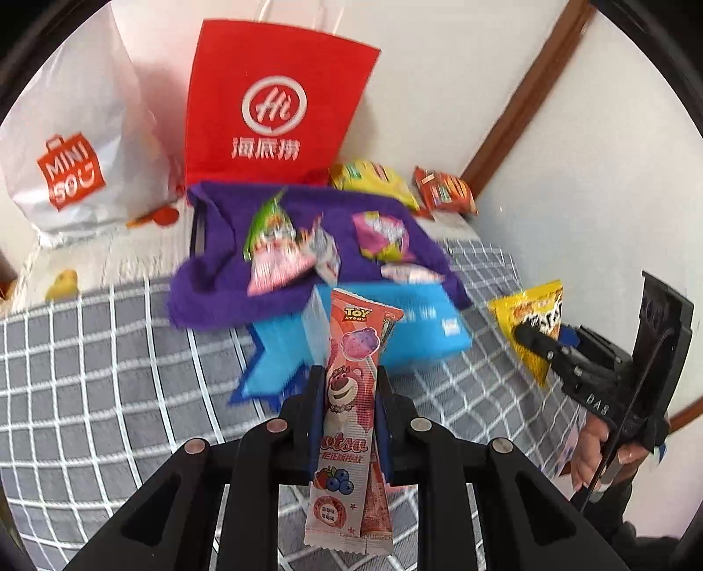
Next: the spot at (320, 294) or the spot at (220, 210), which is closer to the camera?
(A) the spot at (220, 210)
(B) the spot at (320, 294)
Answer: (B)
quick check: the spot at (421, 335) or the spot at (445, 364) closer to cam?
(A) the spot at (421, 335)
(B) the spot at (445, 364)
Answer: (A)
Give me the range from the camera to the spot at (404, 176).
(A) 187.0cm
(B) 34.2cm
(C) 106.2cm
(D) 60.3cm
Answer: (D)
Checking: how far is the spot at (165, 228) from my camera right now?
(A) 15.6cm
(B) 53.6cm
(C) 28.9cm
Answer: (C)
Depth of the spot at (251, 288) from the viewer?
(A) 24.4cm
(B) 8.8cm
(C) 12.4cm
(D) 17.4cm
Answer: (A)
